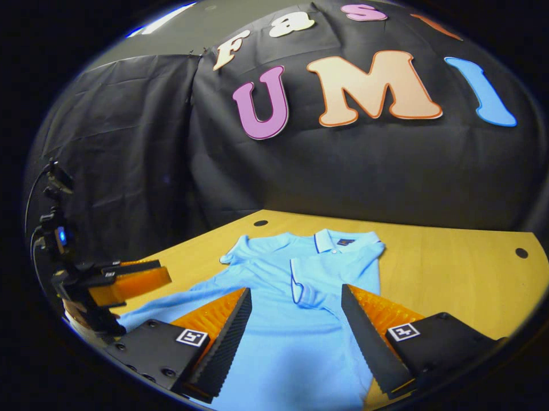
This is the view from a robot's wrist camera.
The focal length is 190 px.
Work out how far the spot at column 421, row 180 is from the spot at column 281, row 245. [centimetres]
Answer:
I'd say 45.3 centimetres.
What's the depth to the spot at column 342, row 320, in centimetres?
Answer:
Its depth is about 19.9 centimetres.
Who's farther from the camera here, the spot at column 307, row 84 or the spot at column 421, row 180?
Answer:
The spot at column 307, row 84 is the farther one.
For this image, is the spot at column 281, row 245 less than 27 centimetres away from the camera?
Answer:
no
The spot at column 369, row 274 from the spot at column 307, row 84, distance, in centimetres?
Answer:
64.9 centimetres or so.
